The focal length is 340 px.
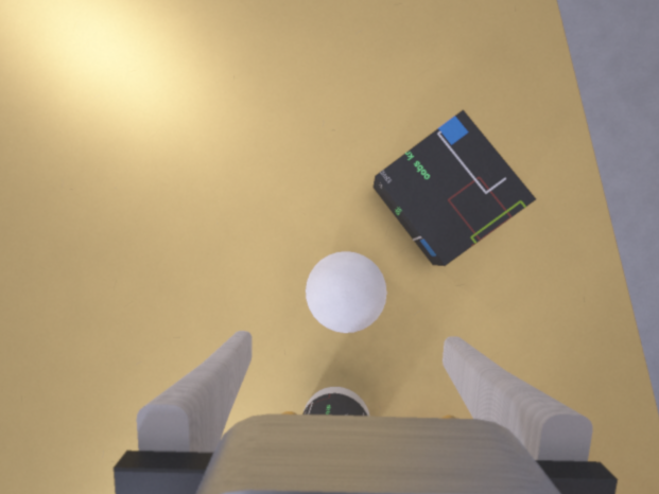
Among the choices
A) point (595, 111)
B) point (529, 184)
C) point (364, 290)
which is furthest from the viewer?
point (595, 111)

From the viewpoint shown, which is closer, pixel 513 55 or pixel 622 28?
pixel 513 55

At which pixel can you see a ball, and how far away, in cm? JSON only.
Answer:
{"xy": [346, 292], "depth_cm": 25.1}

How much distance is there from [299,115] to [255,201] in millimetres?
94

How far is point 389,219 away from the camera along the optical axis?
1.037 ft

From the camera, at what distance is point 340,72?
325 millimetres

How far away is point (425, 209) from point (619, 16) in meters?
1.284

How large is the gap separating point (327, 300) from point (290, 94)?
20.5cm

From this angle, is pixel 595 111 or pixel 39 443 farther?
pixel 595 111

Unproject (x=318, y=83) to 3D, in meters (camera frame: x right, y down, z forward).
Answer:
(-0.010, -0.158, 0.327)

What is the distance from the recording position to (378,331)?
313 mm

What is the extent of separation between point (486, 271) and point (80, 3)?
0.488m

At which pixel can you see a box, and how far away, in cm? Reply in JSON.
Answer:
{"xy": [451, 190], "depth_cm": 26.6}

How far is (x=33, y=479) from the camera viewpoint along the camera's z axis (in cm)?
33.7

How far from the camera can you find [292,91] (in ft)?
1.078

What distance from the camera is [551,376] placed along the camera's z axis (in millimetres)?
299

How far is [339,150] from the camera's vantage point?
0.323 m

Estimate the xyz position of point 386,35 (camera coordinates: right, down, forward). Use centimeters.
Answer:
(5.4, -20.1, 32.3)

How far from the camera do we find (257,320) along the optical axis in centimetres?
32.3
